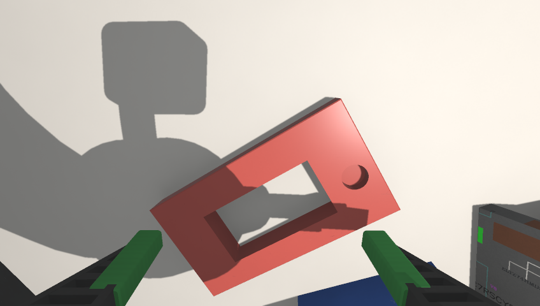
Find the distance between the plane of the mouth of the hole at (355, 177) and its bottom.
0.6 cm
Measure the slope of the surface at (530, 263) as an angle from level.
70°
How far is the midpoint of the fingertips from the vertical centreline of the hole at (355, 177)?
4.6 cm
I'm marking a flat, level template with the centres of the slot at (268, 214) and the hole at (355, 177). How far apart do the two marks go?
5.0 cm
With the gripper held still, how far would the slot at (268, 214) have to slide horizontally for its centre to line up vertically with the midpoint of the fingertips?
0.7 cm
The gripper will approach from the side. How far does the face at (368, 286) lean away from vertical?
0°
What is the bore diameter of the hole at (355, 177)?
1.3 cm
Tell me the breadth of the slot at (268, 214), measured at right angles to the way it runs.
3.3 cm
